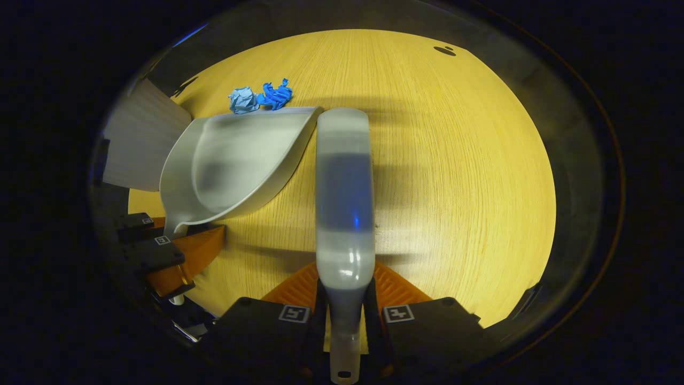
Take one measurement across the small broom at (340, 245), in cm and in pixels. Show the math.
True size ≈ 3.3 cm
Endpoints: (316, 246), (374, 245)
Size in pixels = √((374 − 316)² + (246 − 245)²) = 58 px
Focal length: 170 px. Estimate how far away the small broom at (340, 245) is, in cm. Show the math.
Distance from the camera = focal length × true size ÷ size in pixels = 170 × 3.3 ÷ 58 = 9.7 cm
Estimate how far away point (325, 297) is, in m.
0.090
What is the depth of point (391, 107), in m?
0.168
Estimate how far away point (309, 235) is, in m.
0.154
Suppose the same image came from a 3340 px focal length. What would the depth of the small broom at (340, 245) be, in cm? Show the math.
Distance from the camera = focal length × true size ÷ size in pixels = 3340 × 3.3 ÷ 58 = 190.0 cm
